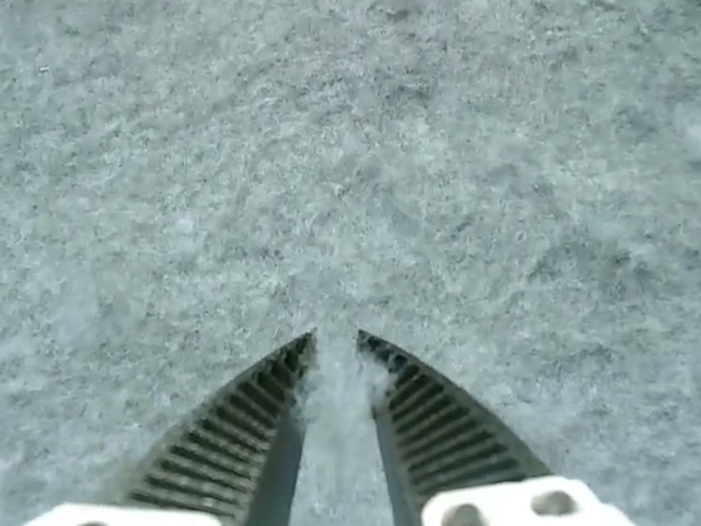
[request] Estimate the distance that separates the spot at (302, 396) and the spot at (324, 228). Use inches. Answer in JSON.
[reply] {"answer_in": 3.3}
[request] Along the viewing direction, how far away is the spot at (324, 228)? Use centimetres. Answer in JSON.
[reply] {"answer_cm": 19.1}
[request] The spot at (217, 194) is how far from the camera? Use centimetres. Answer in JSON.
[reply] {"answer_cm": 19.8}
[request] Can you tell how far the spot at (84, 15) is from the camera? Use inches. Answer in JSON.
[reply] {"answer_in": 8.8}
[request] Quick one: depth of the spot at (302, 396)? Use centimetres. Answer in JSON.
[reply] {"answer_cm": 11.6}
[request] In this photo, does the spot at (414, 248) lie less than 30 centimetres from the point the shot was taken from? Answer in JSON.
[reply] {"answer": true}
